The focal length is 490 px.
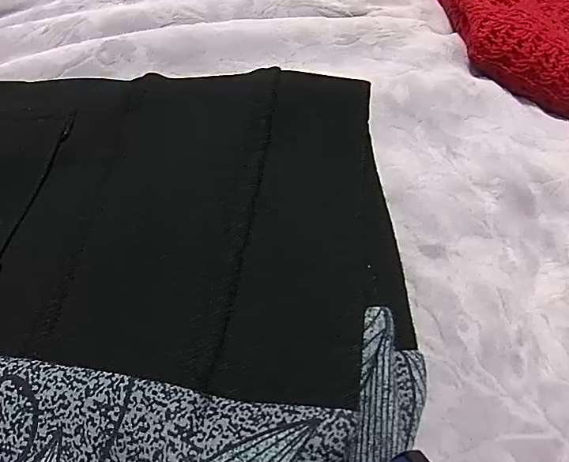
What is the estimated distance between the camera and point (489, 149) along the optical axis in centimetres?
29.0

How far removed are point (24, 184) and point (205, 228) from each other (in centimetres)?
7.0

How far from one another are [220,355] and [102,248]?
2.08 inches

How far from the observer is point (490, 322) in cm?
19.9

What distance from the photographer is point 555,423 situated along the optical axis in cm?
16.8

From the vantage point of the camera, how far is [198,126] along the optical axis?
0.593 feet

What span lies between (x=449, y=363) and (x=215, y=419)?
11.1 centimetres

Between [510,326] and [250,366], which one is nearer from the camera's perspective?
[250,366]

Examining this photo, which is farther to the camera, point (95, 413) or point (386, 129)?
point (386, 129)

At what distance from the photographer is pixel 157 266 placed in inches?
5.51

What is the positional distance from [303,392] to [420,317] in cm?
9.6

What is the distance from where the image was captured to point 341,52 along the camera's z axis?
0.333m

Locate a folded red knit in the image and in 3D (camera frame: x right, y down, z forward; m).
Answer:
(554, 48), at (0.225, -0.154, 0.331)

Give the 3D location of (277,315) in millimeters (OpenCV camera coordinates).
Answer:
(-2, 23, 132)

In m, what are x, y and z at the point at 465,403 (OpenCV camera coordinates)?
(0.073, 0.062, 0.170)

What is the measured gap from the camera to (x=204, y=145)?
175 millimetres

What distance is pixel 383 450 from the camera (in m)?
0.118

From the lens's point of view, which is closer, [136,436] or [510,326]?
[136,436]
